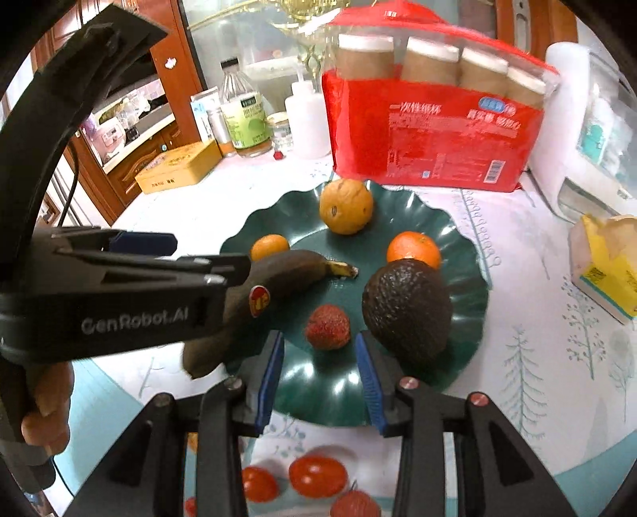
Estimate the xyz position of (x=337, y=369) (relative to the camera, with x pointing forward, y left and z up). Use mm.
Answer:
(164, -13, -68)

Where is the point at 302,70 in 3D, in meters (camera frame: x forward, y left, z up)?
(0.262, 0.025, 0.294)

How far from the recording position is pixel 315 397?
0.14 metres

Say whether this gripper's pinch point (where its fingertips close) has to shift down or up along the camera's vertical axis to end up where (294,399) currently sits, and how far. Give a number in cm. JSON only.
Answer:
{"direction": "down", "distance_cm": 4.5}

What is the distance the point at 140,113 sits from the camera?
91.1 cm

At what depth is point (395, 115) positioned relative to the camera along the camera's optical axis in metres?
0.20

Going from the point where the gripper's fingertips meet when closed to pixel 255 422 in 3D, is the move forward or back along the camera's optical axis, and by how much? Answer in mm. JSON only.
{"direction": "back", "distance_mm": 65}

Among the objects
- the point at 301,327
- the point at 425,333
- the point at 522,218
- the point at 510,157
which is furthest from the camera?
the point at 522,218

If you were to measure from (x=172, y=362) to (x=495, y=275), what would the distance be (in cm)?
32.0

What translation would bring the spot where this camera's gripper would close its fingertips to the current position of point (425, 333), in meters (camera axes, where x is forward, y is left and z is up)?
(0.001, -0.061, 0.001)

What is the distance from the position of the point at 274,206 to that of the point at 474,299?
8.45 inches

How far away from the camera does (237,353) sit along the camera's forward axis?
0.515 feet

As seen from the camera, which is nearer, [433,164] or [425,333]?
[425,333]

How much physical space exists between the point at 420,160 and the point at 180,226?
1.081ft

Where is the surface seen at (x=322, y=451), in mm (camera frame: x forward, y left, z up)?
(134, -2, -122)

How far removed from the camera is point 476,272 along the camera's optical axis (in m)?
0.17

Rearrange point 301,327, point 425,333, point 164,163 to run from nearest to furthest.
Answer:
point 425,333
point 301,327
point 164,163

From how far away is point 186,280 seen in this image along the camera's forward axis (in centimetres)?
7.0

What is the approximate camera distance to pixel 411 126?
208 millimetres

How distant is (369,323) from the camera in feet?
0.49

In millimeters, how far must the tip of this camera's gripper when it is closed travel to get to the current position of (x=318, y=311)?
38

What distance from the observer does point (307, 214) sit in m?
0.26

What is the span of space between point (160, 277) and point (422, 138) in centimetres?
26.9

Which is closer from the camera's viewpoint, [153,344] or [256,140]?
[153,344]

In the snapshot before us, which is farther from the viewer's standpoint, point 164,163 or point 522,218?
point 164,163

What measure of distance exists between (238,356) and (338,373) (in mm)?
72

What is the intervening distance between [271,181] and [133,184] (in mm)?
1145
